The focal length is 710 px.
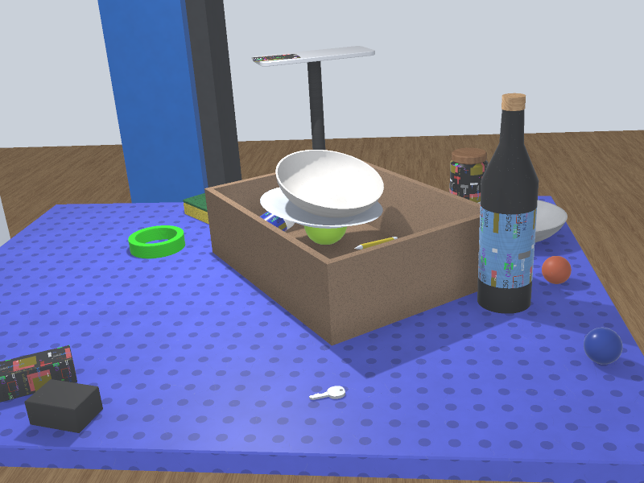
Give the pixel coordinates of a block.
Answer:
(63, 406)

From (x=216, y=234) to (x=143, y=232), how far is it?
0.577ft

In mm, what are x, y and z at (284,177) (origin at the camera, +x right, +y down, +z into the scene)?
(-63, -108, 1189)

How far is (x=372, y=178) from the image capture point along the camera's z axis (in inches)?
47.65

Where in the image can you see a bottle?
(508, 217)

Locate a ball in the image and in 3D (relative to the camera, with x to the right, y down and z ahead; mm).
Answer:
(603, 345), at (337, 125, 846)

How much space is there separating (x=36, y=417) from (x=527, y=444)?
0.55 meters

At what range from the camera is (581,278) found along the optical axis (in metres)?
1.09

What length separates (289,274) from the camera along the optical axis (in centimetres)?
100.5

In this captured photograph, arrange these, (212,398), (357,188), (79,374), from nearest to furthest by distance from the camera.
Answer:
(212,398) → (79,374) → (357,188)

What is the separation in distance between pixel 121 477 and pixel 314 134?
129.1 cm

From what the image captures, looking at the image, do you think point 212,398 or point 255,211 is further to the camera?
point 255,211

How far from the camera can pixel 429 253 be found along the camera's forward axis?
98.8 cm

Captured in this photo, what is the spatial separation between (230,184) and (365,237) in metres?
0.26

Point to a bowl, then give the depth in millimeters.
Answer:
(328, 183), 1233 millimeters

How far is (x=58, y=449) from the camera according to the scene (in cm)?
77.9

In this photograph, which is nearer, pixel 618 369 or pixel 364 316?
pixel 618 369

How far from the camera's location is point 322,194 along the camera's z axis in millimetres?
1203

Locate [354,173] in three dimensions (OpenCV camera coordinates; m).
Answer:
(0.057, -0.119, 1.234)

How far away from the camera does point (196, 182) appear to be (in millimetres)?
2340

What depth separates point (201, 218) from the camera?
55.35 inches
